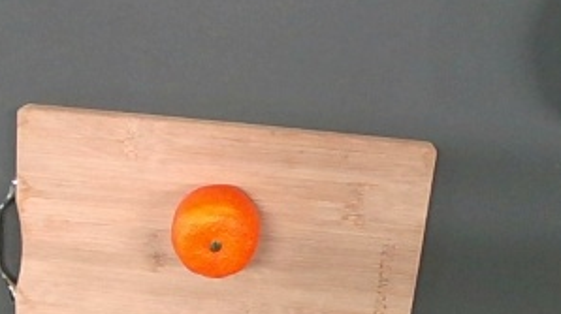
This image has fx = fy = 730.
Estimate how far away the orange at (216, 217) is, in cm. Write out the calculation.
True span ≈ 6.9 cm
Endpoints: (216, 185), (216, 277)
Span in pixels = 277 - 185 = 92 px
Distance from the camera = focal length · true span / span in pixels = 730 · 6.9 / 92 = 54.8 cm
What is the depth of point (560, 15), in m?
0.551
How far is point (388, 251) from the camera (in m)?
0.587
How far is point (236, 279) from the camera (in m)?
0.600
